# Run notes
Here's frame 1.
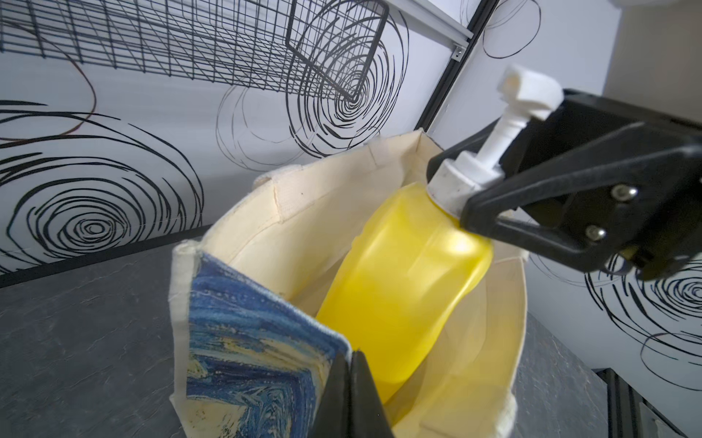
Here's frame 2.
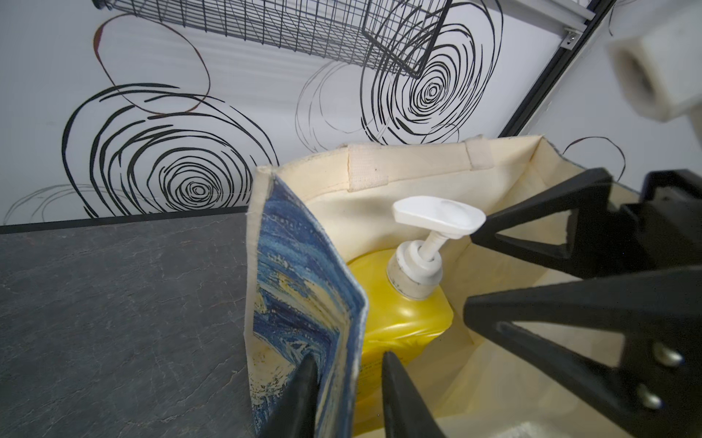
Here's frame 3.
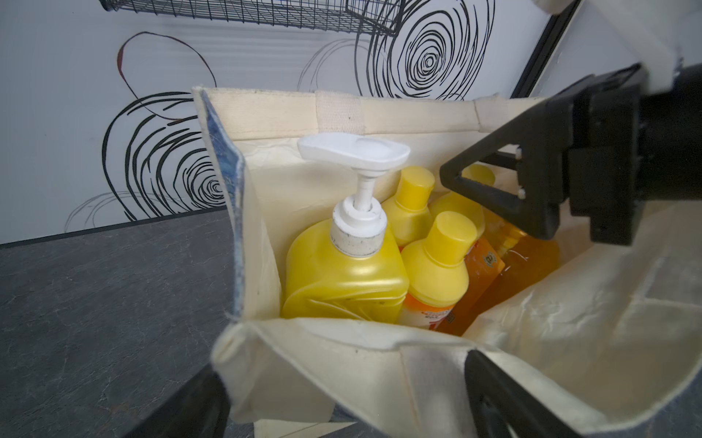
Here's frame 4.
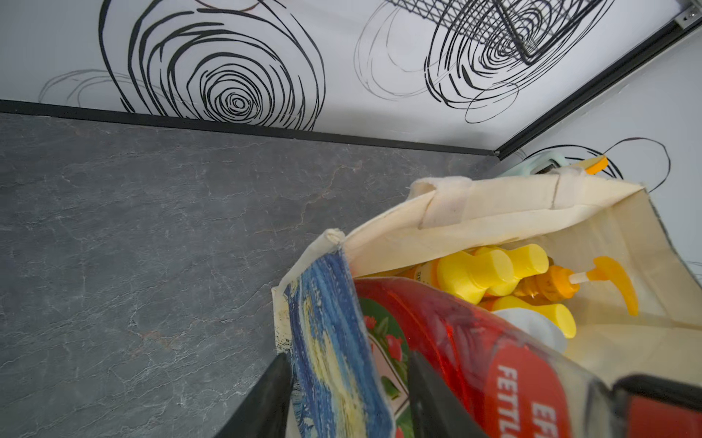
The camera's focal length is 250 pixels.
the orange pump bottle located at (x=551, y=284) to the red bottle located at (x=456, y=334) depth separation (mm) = 171
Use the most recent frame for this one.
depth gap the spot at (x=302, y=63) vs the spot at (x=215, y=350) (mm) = 93
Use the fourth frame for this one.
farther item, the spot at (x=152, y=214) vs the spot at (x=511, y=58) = spot at (x=511, y=58)
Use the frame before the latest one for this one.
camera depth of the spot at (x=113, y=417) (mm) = 260
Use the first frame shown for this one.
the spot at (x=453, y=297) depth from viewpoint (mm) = 125
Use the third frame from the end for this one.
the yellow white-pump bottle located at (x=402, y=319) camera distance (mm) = 168
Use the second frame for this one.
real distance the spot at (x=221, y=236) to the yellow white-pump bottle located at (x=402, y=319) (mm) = 368
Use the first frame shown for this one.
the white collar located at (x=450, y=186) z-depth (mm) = 121
